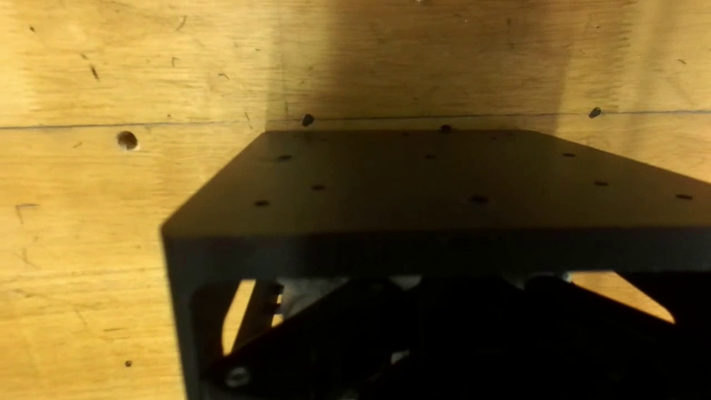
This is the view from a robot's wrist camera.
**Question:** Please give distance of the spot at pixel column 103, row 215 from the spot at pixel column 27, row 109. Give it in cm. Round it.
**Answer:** Approx. 6 centimeters.

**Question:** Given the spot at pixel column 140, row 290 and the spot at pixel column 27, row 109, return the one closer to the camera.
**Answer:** The spot at pixel column 27, row 109.

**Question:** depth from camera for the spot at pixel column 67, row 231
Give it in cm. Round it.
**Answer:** Approx. 22 centimeters.

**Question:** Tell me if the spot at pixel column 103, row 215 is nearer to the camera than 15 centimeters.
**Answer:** No.

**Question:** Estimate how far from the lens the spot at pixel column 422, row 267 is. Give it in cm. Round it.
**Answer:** Approx. 8 centimeters.

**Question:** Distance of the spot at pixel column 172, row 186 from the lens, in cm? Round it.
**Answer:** Approx. 21 centimeters.

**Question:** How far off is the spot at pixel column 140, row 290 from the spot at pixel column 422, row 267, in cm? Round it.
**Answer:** Approx. 20 centimeters.

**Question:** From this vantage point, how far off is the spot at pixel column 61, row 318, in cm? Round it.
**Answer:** Approx. 23 centimeters.

